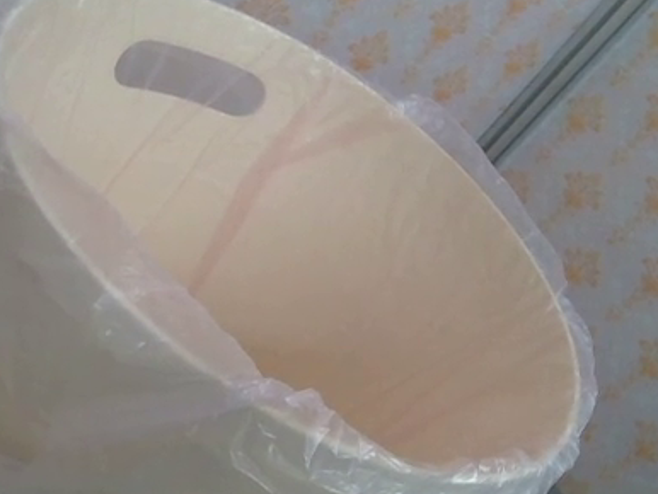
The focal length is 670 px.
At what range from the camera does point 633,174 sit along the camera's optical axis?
0.82 m

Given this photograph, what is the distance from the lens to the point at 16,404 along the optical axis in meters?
0.16

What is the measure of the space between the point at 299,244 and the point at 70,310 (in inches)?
10.60

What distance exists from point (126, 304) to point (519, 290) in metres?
0.23

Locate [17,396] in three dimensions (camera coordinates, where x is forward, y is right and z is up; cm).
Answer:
(15.6, -7.6, -3.7)

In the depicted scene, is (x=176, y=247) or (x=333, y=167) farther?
(x=176, y=247)

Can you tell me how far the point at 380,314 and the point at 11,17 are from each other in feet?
0.83

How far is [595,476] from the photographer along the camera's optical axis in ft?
2.66

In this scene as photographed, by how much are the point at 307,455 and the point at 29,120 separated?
0.681 feet

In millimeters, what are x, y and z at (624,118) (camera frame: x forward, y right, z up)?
(829, 346, 150)

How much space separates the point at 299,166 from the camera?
40.4 centimetres

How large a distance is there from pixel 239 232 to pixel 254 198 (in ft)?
0.09

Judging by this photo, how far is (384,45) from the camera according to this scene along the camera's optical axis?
72.1 cm

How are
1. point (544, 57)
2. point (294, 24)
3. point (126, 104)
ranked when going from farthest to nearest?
point (544, 57)
point (294, 24)
point (126, 104)

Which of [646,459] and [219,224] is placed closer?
[219,224]

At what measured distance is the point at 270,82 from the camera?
376mm

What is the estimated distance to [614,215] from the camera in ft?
2.71

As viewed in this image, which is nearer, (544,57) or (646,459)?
(646,459)

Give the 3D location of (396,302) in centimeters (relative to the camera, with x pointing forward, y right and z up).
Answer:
(39.0, 3.8, -3.2)

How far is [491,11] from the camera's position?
2.484 ft

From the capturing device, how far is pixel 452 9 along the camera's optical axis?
0.73 metres

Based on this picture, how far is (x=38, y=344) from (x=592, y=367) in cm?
22.5

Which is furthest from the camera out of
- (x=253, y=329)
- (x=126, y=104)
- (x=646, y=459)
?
(x=646, y=459)
